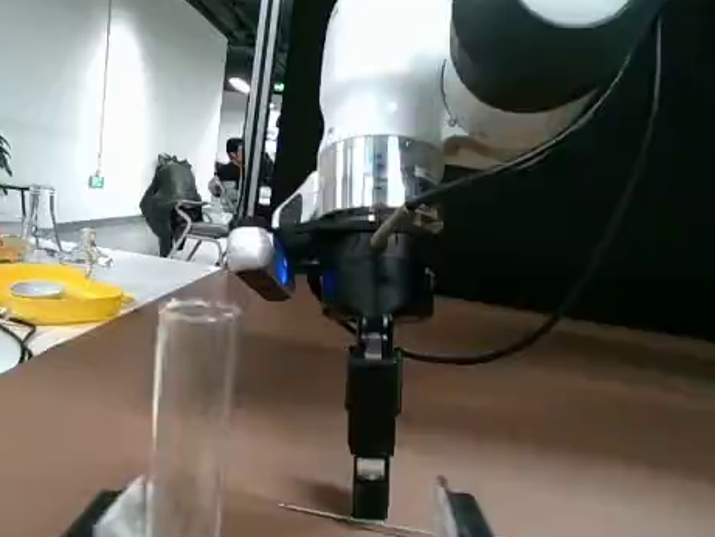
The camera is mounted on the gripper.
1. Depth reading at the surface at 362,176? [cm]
38.9 cm.
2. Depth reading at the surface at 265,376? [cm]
62.1 cm.
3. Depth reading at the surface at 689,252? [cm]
128.6 cm.
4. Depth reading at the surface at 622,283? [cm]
130.6 cm.
